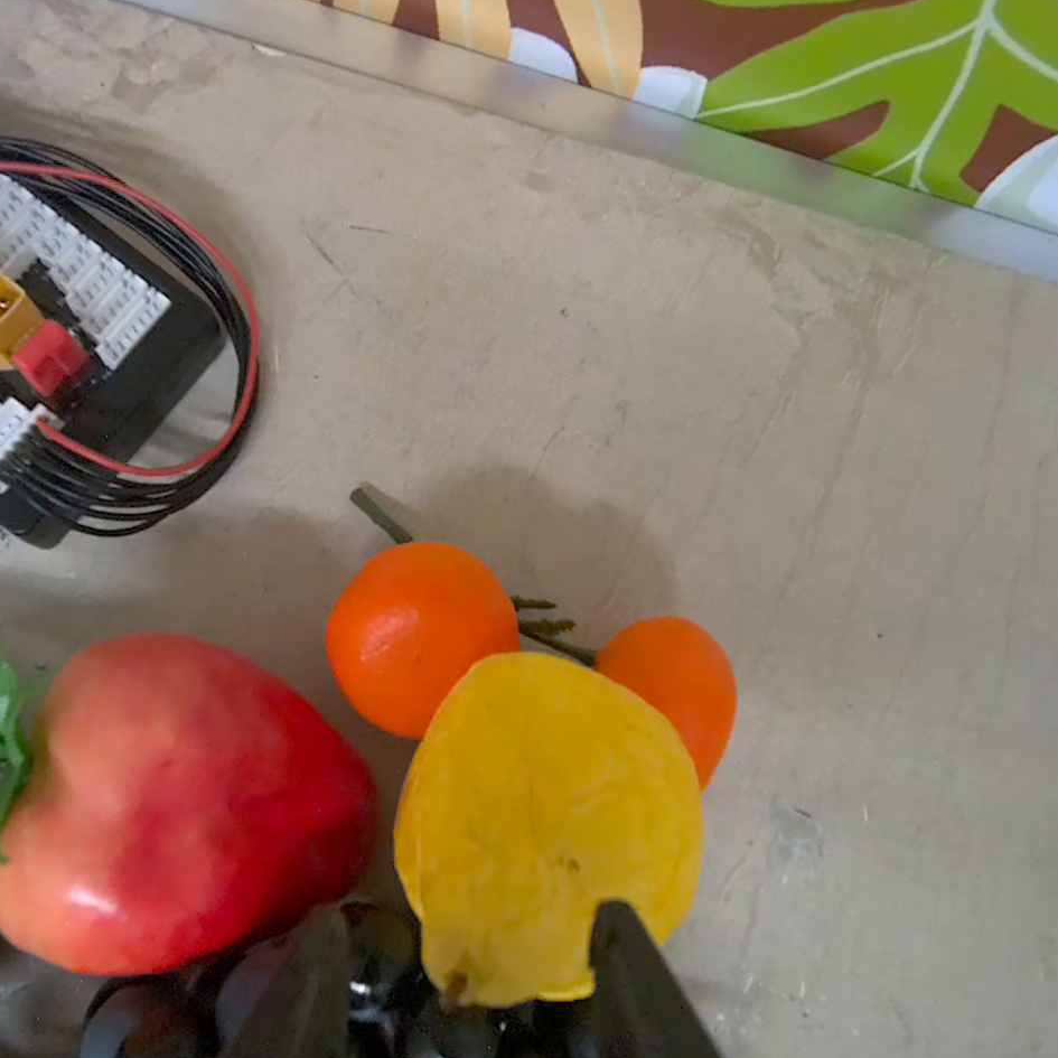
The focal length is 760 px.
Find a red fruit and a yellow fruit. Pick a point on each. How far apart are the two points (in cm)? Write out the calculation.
Red fruit: pixel (193, 821), depth ≈ 13.5 cm
Yellow fruit: pixel (551, 812), depth ≈ 12.5 cm
Offset across the image ≈ 6.3 cm
Depth offset = 13.5 - 12.5 = 1.0 cm
Distance = sqrt(offset across the image^2 + depth offset^2) = sqrt(6.3^2 + 1.0^2) = 6.4 cm
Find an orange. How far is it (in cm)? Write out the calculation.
Pixel: (424, 616)
Edges: (344, 693), (486, 566)
Size in the image = sqrt((486 - 344)^2 + (693 - 566)^2) = 191 px
True size ≈ 4.0 cm
Distance = focal length * true size / size in the image = 760 * 4.0 / 191 = 15.9 cm
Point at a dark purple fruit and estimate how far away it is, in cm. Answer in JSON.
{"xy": [455, 1040], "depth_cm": 13.2}
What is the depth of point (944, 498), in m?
0.229
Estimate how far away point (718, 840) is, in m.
0.196
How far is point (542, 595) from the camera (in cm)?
20.2
